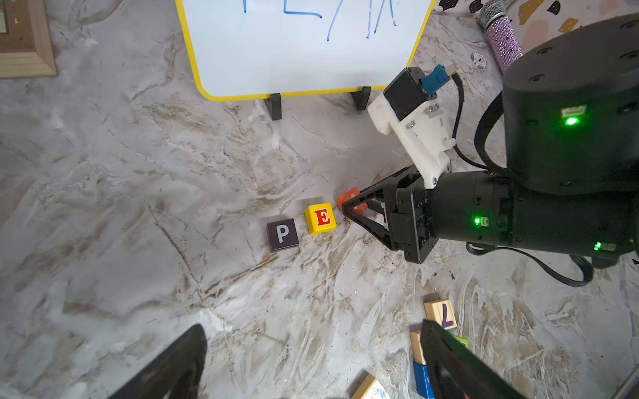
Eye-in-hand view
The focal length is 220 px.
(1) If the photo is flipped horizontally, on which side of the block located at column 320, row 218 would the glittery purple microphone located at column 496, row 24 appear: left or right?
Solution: Left.
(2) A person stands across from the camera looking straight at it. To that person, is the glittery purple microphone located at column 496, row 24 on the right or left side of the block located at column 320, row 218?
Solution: Left.
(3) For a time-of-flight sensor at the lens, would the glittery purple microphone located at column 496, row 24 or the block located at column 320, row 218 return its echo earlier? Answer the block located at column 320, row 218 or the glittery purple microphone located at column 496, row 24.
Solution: The block.
